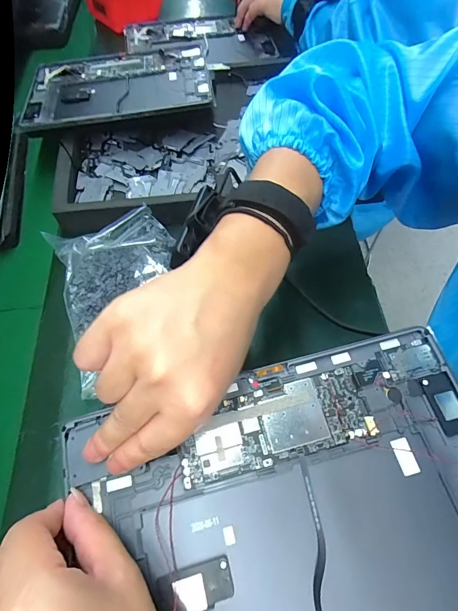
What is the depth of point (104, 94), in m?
0.47
